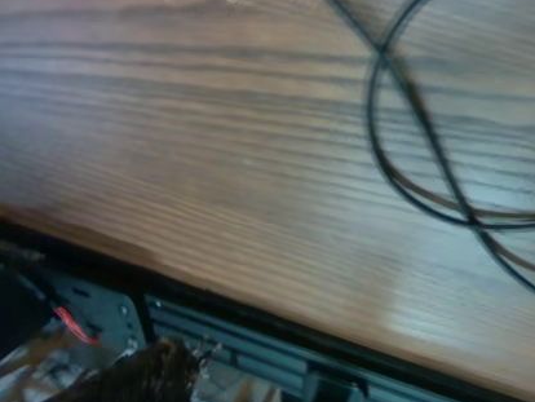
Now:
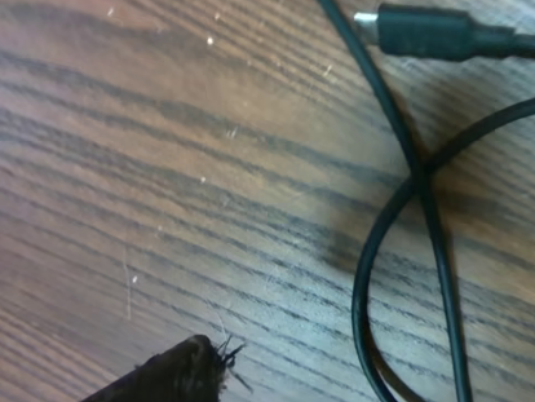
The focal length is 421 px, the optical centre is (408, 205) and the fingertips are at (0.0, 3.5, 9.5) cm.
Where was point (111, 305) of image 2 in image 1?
[241, 180]
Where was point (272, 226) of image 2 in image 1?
[310, 109]
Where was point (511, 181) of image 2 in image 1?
[440, 41]
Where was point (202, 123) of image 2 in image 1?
[246, 55]
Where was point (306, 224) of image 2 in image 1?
[329, 102]
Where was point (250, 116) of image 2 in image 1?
[272, 43]
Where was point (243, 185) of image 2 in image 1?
[284, 88]
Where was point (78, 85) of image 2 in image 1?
[172, 53]
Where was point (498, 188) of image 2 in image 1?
[434, 47]
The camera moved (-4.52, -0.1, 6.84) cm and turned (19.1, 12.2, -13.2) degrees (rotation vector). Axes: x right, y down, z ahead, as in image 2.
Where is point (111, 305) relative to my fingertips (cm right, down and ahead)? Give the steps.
In image 1: (241, 180)
Lens distortion: small, but the parallax is too slight for a reliable depth
Estimated depth ≈ 14.5 cm
Right of the camera ≈ -10.4 cm
Down from the camera ≈ 3.5 cm
From the fingertips = (right, down, depth) - fingertips = (-10.4, 3.5, 14.5) - (0.0, 3.5, 9.5) = (-10.4, 0.0, 5.0) cm
Is that point where the fingertips would close? no
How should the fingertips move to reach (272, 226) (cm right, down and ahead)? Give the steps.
In image 1: (310, 109)
Lens distortion: small
With the camera's turn undone = (310, 109) rotated by (-19.1, -12.2, 13.2) degrees = (223, 217)
Parallax in x = 223 - 272 = -49 px
Pixels from centre = 223 - 408 = -185 px
Depth = (focal length * move right - pixels from centre * move ahead) / parallax = (421 * (-4.52) - (-185) * 6.84) / (-49) = (-1902.92 - (-1265.4)) / (-49) = -637.52 / (-49) = 13.0 cm
Right of the camera = (x - centre x) * depth / focal length = (272 - 408) * 13.0 / 421 = -4.2 cm
Down from the camera = (y - centre y) * depth / focal length = (226 - 205) * 13.0 / 421 = 0.6 cm
From the fingertips = (right, down, depth) - fingertips = (-4.2, 0.6, 13.0) - (0.0, 3.5, 9.5) = (-4.2, -2.9, 3.5) cm
Is that point where the fingertips would close? no
